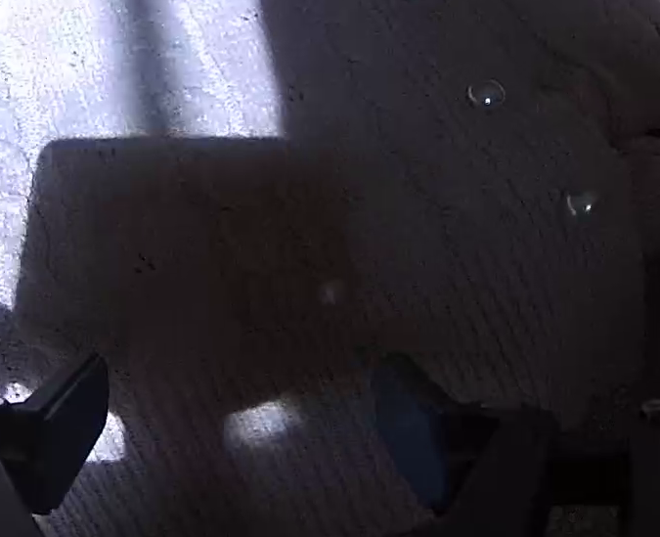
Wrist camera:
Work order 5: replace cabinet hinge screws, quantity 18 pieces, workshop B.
Q1. Please estimate how far the spot at pixel (377,15) lies from the spot at (143,74). (in cm)
A1. 9.4

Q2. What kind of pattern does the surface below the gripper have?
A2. Wood-grain-like streaks

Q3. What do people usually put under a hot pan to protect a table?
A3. A trivet

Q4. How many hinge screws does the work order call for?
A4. 18 pieces

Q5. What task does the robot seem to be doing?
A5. The gripper is held open over a surface with small clear objects on it, perhaps to pick one up.

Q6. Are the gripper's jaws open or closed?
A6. Open

